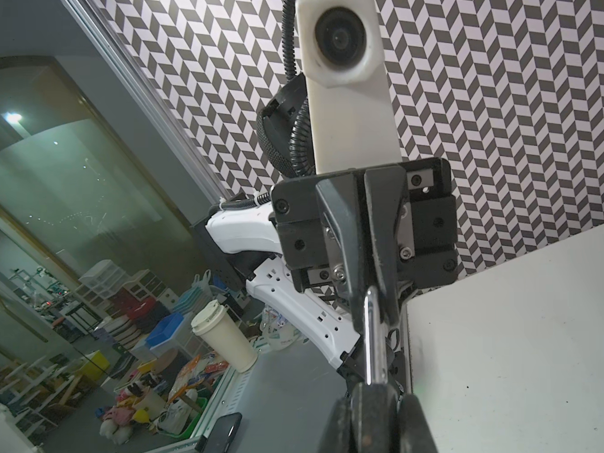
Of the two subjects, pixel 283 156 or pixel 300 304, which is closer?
pixel 283 156

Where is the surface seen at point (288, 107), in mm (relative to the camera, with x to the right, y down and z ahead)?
(-6, -82, 238)

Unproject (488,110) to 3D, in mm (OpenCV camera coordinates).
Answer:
(369, -217, 548)

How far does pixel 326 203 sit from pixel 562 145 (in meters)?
0.66

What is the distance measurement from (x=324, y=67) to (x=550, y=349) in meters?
0.51

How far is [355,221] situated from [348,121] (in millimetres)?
62

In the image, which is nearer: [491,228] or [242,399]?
[491,228]

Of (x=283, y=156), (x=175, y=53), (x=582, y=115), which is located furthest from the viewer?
(x=175, y=53)

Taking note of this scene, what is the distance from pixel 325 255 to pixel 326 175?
0.05m

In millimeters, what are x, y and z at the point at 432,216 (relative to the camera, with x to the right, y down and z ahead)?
(75, -5, 162)

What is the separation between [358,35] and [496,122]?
1.853 ft

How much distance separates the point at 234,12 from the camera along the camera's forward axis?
0.62 metres

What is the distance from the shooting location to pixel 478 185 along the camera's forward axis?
607 mm

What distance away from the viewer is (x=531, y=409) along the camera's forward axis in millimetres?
347

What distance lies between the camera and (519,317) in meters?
0.47

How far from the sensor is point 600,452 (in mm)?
267

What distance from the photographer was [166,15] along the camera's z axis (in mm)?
658

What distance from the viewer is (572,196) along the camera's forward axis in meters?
0.56

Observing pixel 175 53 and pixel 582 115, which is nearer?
pixel 582 115

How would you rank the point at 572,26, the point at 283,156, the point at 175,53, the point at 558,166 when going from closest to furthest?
the point at 283,156 < the point at 572,26 < the point at 558,166 < the point at 175,53

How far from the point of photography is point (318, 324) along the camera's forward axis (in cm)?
46.6

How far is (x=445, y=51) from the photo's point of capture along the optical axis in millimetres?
534

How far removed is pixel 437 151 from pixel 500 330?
357 mm
